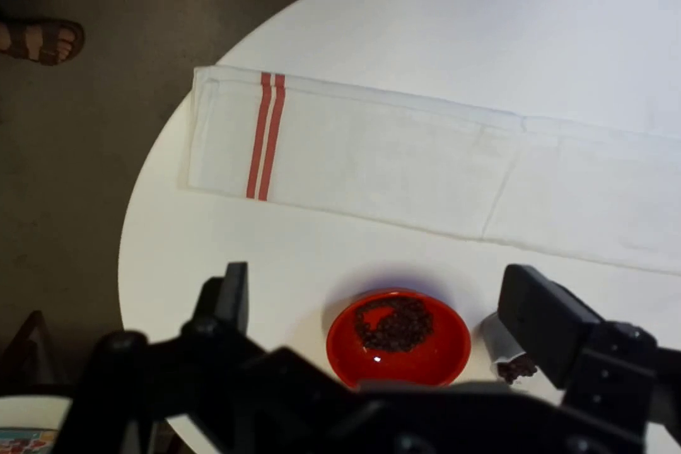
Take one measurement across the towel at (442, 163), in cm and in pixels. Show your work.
True size ~ 14.4 cm
Edge pixels: (431, 232), (453, 102)
Size in the image = sqrt((453 - 431)**2 + (232 - 102)**2) = 132 px
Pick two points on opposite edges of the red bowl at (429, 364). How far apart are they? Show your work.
True size ~ 16.2 cm
Edge pixels: (327, 339), (469, 335)
Size in the image = sqrt((469 - 327)**2 + (339 - 335)**2) = 142 px
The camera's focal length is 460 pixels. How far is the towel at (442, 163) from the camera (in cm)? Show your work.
Distance from the camera = focal length * true size / size in the image = 460 * 14.4 / 132 = 50.2 cm
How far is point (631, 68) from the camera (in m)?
0.437
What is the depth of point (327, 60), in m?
0.464
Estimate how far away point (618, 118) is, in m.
0.458
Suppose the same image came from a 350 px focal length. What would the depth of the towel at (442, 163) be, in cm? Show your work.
Distance from the camera = focal length * true size / size in the image = 350 * 14.4 / 132 = 38.2 cm
